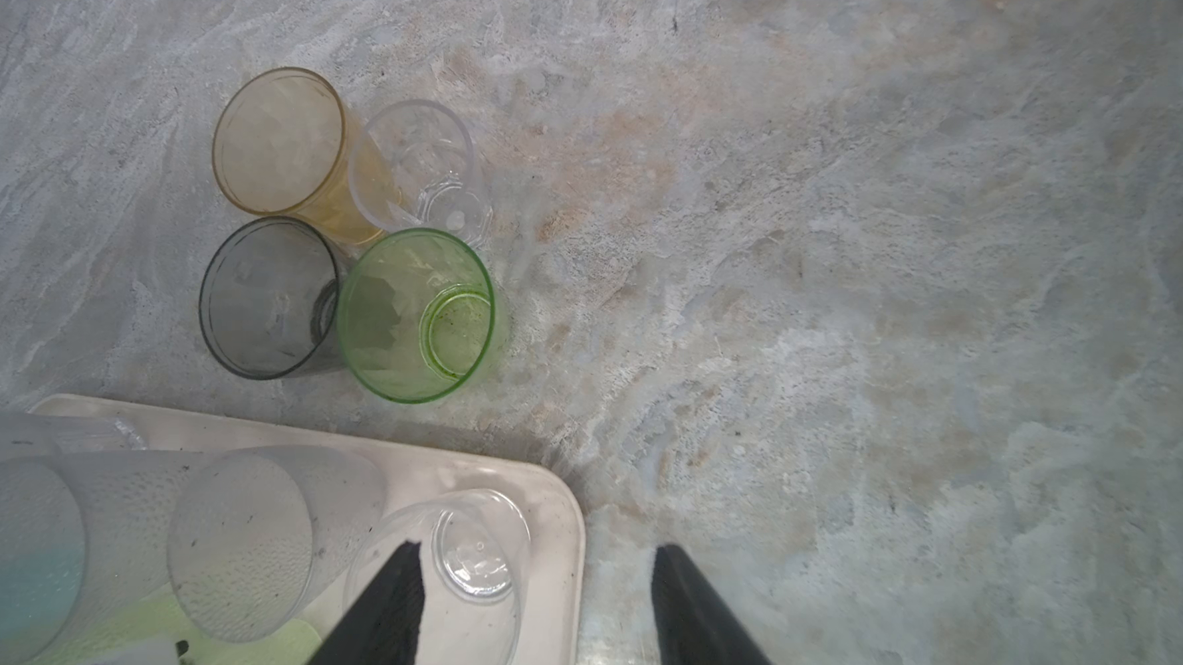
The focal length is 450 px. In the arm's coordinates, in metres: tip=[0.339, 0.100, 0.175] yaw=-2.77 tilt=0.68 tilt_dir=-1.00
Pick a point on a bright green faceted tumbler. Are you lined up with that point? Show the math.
Bright green faceted tumbler: pixel (423, 324)
Going straight down, the gripper lands at: (580, 468)
Error right in the image ≈ -0.094 m
Error up in the image ≈ 0.079 m
Image right, in the arm's axes = (cos(yaw), sin(yaw)) = (cos(-2.77), sin(-2.77)) = (-0.932, -0.363)
Image up, in the arm's axes = (-sin(yaw), cos(yaw)) = (0.363, -0.932)
Move = error right × image right + error up × image up = -0.094 × (-0.932, -0.363) + 0.079 × (0.363, -0.932) = (0.116, -0.040) m
Goal = tip + move = (0.339, 0.100) + (0.116, -0.040) = (0.455, 0.060) m
Distance to move = √(0.116² + (-0.040)²) = 0.123 m
Lined up (within 0.02 m)? 0.123 ≥ 0.02, so no
